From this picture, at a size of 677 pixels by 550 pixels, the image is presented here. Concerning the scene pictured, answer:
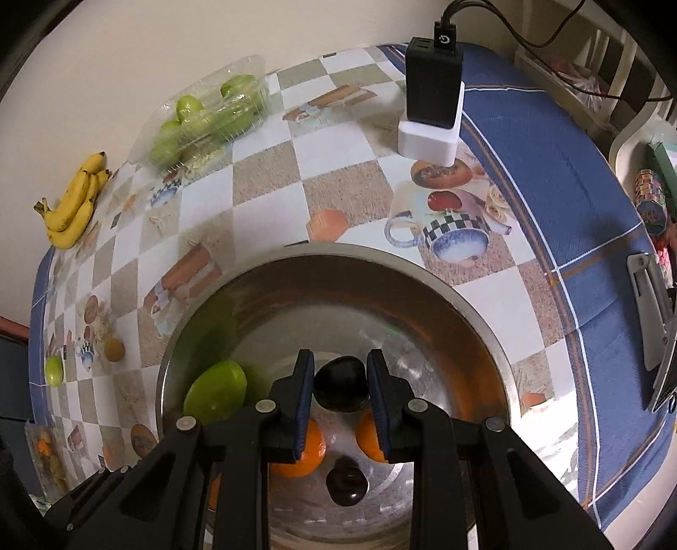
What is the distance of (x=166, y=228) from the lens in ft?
0.743

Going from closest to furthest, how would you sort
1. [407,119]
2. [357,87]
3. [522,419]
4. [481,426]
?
1. [481,426]
2. [522,419]
3. [407,119]
4. [357,87]

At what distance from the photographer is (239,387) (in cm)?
15.1

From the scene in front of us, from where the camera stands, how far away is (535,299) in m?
0.141

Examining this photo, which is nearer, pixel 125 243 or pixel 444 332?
pixel 444 332

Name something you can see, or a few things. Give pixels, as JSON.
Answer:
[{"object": "single green fruit", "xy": [54, 371]}]

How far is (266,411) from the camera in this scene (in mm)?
74

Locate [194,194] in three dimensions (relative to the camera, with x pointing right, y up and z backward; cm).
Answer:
(-15.0, 10.1, -23.0)

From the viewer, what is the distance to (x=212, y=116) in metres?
0.198

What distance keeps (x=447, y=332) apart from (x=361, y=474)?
98 mm

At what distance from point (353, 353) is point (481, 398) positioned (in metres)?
0.083

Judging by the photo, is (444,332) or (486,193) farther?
(486,193)

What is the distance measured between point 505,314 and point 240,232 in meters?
0.210

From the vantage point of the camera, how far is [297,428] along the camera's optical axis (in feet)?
0.234

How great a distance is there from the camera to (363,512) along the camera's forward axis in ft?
0.421

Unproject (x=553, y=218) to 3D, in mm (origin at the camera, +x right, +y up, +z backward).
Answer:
(178, 59, -152)

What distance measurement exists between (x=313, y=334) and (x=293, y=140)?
0.612 ft

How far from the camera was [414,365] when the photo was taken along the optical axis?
0.488 ft
